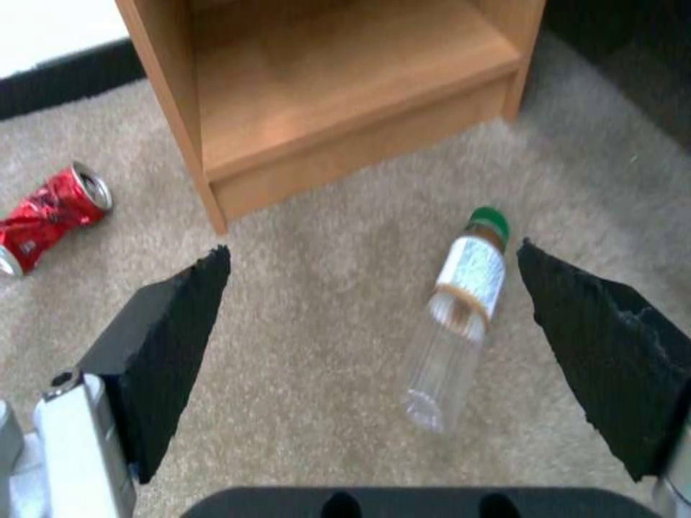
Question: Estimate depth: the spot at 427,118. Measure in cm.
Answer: 43.4 centimeters

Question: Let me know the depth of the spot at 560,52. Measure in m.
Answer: 0.516 meters

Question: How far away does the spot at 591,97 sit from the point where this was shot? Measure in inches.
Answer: 18.4 inches

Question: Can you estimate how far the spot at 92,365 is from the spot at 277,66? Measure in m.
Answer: 0.426 meters

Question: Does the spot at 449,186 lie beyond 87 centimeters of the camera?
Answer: No

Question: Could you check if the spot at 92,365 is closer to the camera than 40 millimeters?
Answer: No

